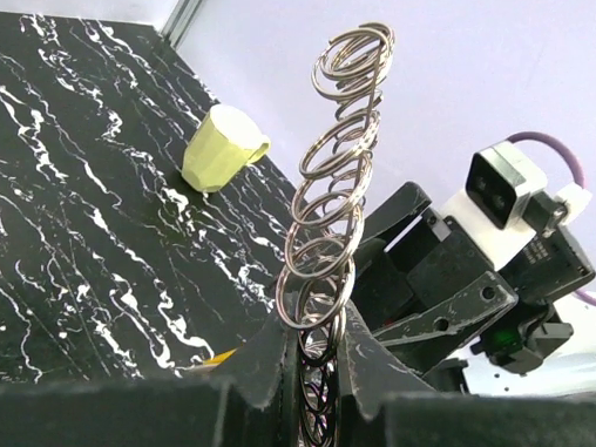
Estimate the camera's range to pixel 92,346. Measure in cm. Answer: 45.3
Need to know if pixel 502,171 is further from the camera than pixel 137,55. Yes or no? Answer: No.
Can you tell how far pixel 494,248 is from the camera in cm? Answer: 28.7
